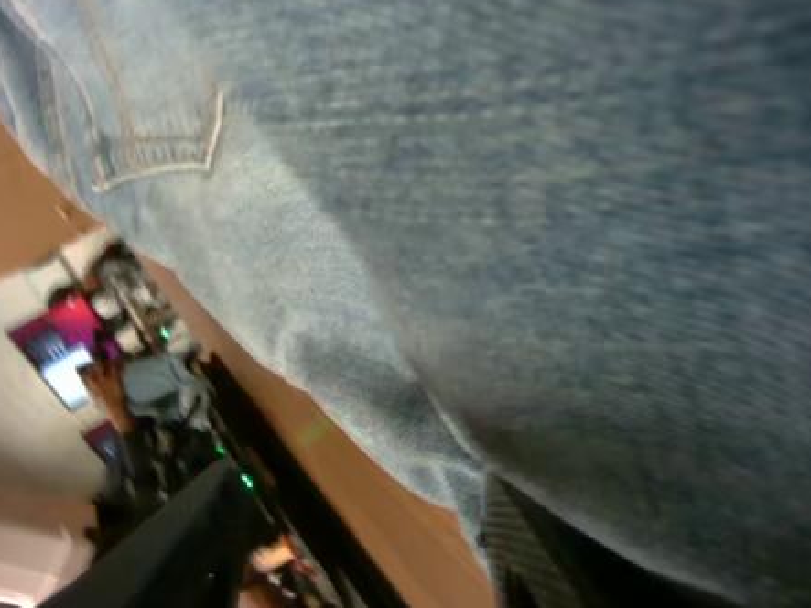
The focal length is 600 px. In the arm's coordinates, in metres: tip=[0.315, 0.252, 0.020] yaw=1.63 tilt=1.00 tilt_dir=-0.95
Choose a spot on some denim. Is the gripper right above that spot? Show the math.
Denim: at (539, 184)
Going straight down, the gripper lands at: (446, 430)
Offset right in the picture ≈ -0.002 m
Offset up in the picture ≈ 0.050 m
Picture right, in the arm's axes = (cos(yaw), sin(yaw)) = (cos(1.63), sin(1.63)) = (-0.059, 0.998)
Picture up, in the arm's axes = (-sin(yaw), cos(yaw)) = (-0.998, -0.059)
Move = offset right × picture right + offset up × picture up = -0.002 × (-0.059, 0.998) + 0.050 × (-0.998, -0.059) = (-0.050, -0.005) m
Target = tip + move = (0.315, 0.252) + (-0.050, -0.005) = (0.265, 0.247) m
Length of the move = √((-0.050)² + (-0.005)²) = 0.050 m
Lined up (within 0.02 m)? 0.050 ≥ 0.02, so no
